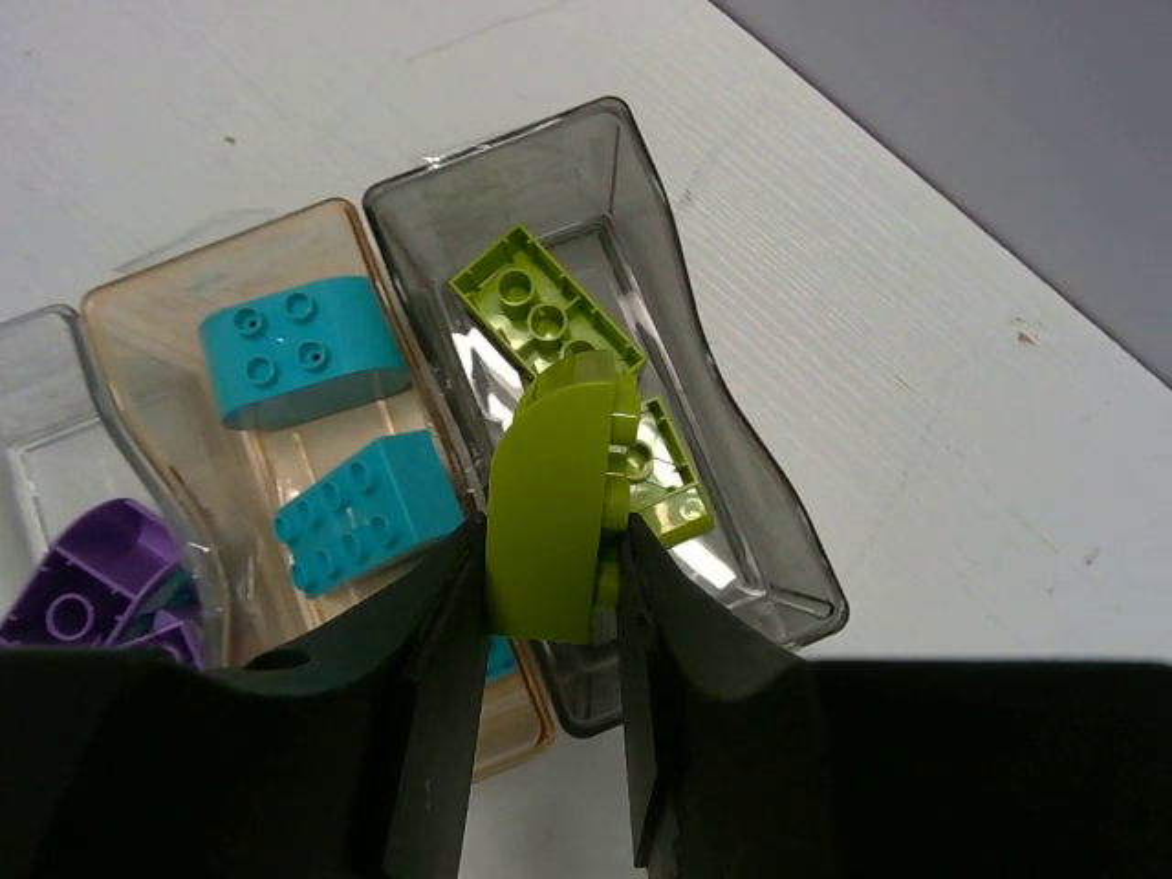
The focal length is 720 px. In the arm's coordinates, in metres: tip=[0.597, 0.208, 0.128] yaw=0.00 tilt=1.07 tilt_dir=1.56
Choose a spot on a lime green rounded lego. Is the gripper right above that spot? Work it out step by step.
Lime green rounded lego: pixel (553, 495)
Where the gripper would land: (556, 530)
Error right in the image ≈ 0.000 m
Error up in the image ≈ 0.004 m
Image right, in the arm's axes = (cos(yaw), sin(yaw)) = (cos(0.00), sin(0.00)) = (1.000, 0.000)
Image up, in the arm's axes = (-sin(yaw), cos(yaw)) = (0.000, 1.000)
Move = error right × image right + error up × image up = 0.000 × (1.000, 0.000) + 0.004 × (0.000, 1.000) = (0.000, 0.004) m
Goal = tip + move = (0.597, 0.208) + (0.000, 0.004) = (0.597, 0.212) m
Length of the move = √(0.000² + 0.004²) = 0.004 m
Lined up (within 0.02 m)? 0.004 < 0.02, so yes
